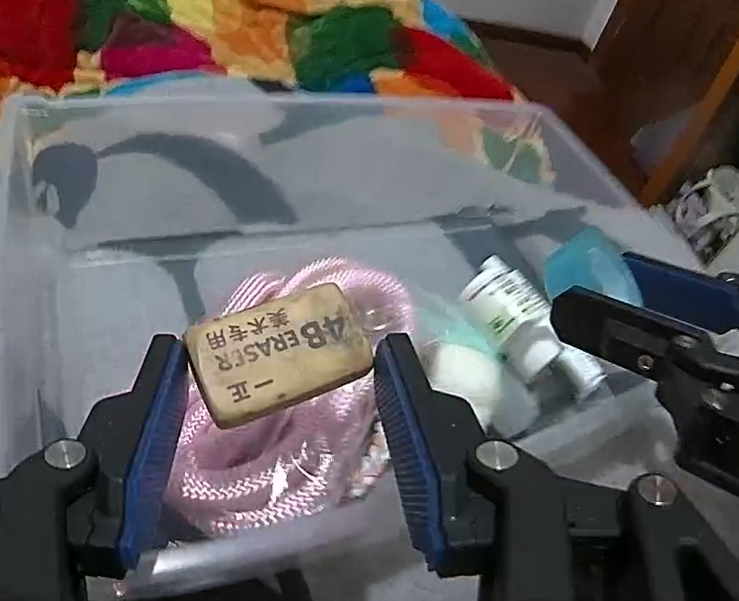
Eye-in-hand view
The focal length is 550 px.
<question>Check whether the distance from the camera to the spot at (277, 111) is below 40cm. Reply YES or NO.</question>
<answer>YES</answer>
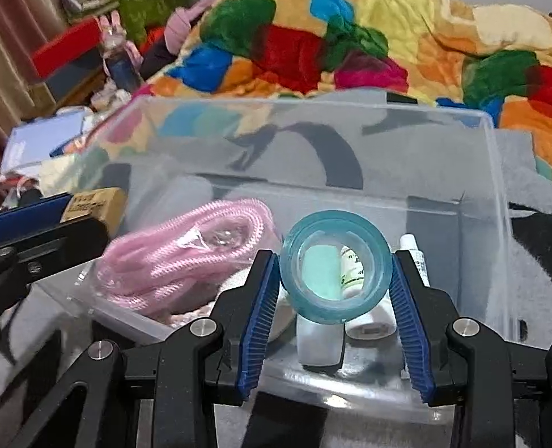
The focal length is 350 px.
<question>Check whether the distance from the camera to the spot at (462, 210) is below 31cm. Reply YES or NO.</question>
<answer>YES</answer>
